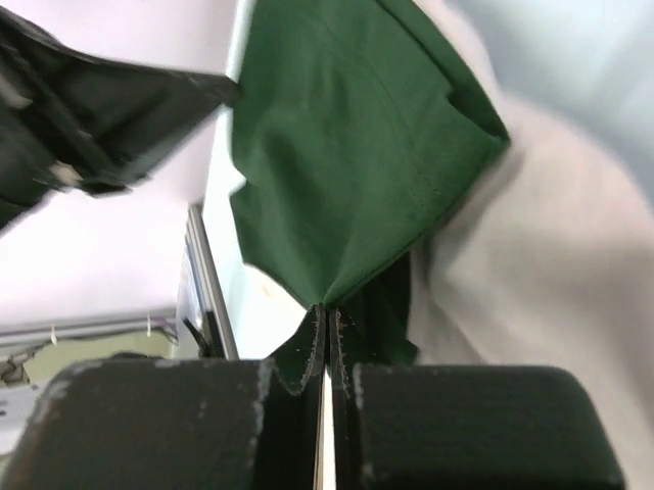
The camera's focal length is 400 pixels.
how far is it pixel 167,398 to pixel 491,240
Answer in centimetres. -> 14.2 centimetres.
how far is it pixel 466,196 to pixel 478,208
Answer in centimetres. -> 0.7 centimetres.
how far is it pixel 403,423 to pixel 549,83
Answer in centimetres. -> 14.2 centimetres.
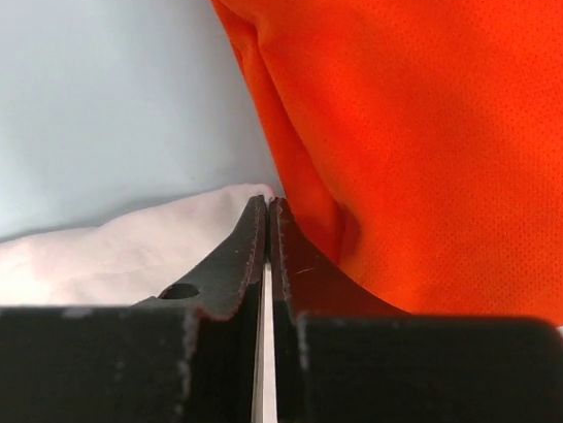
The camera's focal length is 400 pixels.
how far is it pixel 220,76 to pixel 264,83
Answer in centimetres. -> 2.5 centimetres.
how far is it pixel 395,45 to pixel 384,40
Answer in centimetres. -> 0.4 centimetres.
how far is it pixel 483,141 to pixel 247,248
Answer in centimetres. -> 8.9 centimetres.
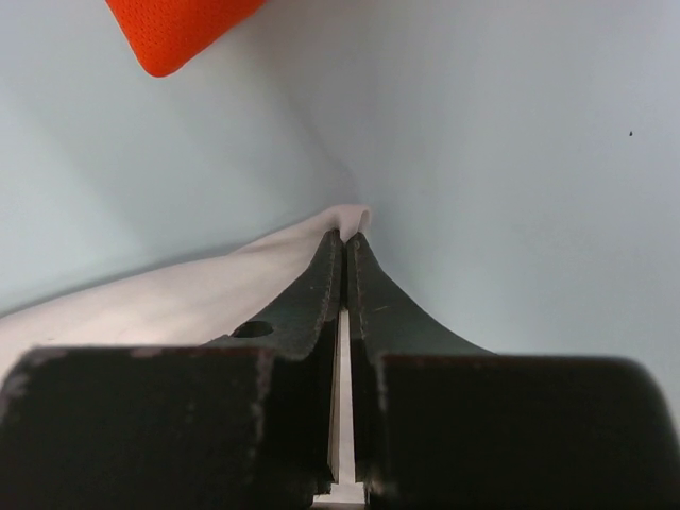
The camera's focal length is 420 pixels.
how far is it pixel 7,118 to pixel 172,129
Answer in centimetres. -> 8.7 centimetres.
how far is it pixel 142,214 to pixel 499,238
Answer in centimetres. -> 15.7 centimetres.
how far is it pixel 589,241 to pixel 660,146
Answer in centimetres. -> 3.9 centimetres.
